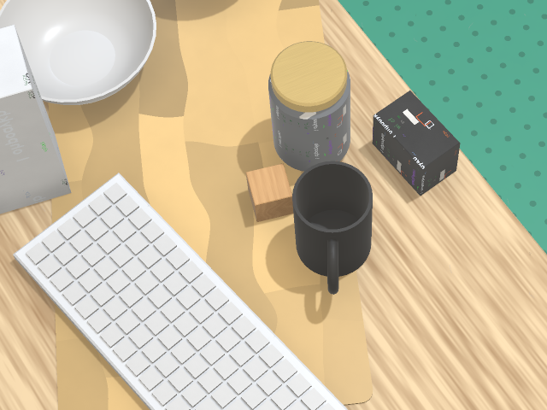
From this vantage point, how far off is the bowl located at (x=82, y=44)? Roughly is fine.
1.5 meters
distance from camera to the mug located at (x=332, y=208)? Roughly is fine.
1.4 meters
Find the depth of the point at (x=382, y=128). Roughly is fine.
1.4 meters
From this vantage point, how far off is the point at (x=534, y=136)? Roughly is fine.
2.2 meters
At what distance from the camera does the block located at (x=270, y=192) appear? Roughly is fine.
1.3 meters
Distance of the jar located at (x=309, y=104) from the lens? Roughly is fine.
1.3 meters
